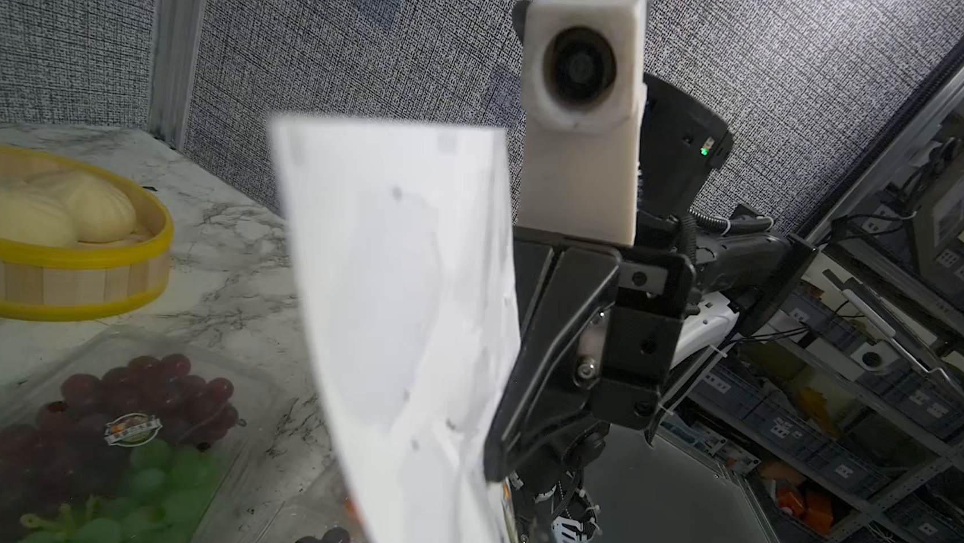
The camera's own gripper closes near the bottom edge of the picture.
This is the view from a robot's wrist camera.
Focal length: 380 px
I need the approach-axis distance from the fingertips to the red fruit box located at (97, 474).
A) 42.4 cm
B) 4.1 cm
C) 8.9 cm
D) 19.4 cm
C
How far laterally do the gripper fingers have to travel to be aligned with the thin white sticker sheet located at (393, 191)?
left by 1.3 cm
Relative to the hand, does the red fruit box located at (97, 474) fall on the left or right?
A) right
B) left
B
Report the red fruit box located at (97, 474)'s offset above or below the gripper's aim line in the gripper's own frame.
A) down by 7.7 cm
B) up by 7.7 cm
A
